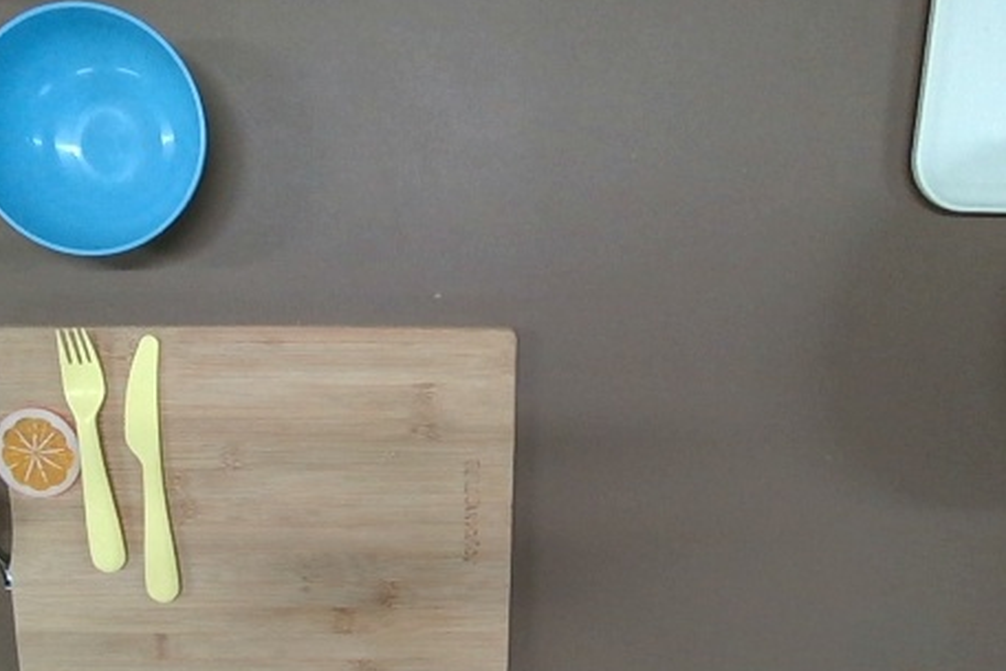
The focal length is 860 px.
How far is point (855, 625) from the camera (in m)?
0.577
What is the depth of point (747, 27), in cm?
50.8
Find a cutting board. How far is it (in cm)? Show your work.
Position in the image: (340, 456)
Endpoints: (12, 504), (511, 504)
Span in the image = 511 - 12 = 499 px
Physical span ≈ 32.3 cm
Distance = focal length × physical span / span in the image = 860 × 32.3 / 499 = 55.7 cm
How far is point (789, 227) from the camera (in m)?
0.529
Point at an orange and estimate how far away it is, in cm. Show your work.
Position in the image: (31, 443)
Endpoints: (35, 408), (35, 496)
Span in the image = 496 - 408 = 88 px
Physical span ≈ 5.7 cm
Distance = focal length × physical span / span in the image = 860 × 5.7 / 88 = 55.7 cm
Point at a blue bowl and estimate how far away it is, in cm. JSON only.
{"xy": [82, 104], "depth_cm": 50.1}
